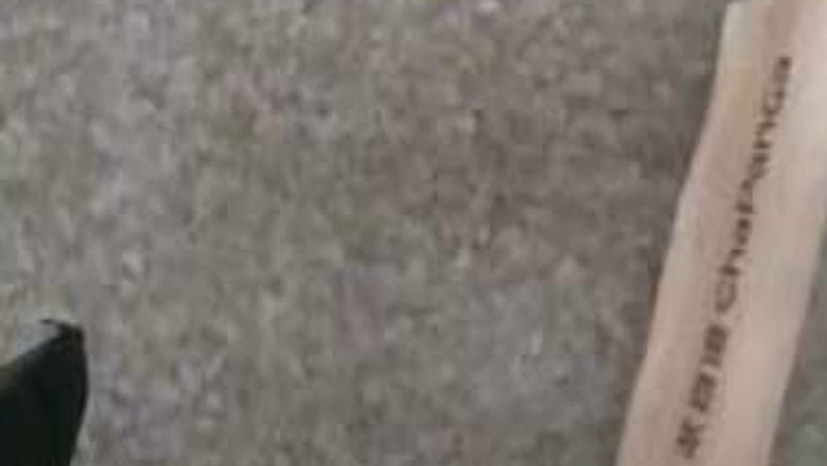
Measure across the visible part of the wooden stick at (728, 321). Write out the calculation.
Physical size ≈ 1.8 cm
Edge pixels: (655, 304), (800, 339)
Apparent size = √((800 − 655)² + (339 − 304)²) = 149 px
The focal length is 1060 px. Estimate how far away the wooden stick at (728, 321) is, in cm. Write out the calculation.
Distance = focal length × physical size / apparent size = 1060 × 1.8 / 149 = 12.8 cm
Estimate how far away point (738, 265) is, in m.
0.13
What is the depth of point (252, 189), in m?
0.14
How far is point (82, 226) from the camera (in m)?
0.14
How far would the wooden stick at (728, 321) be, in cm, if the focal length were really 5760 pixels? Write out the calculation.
Distance = focal length × physical size / apparent size = 5760 × 1.8 / 149 = 69.6 cm
